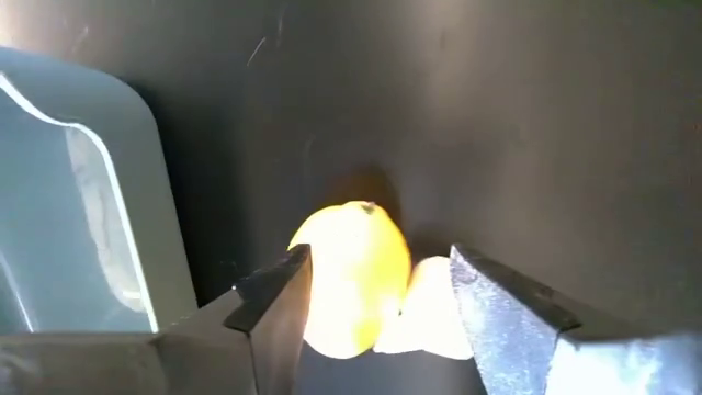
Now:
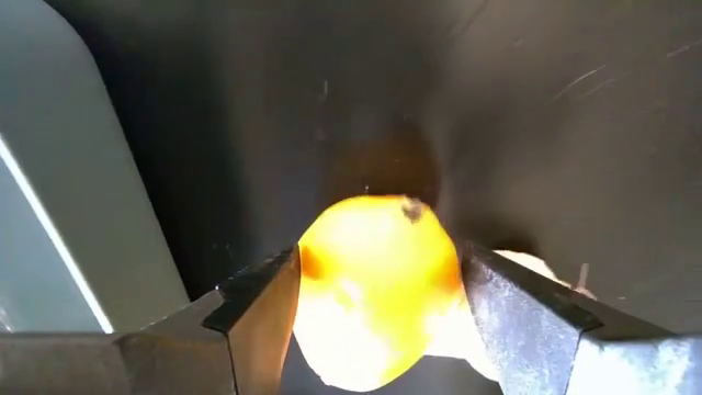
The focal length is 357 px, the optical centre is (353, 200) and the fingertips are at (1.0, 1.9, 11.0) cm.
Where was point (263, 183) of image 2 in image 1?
[261, 208]
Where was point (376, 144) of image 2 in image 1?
[347, 177]
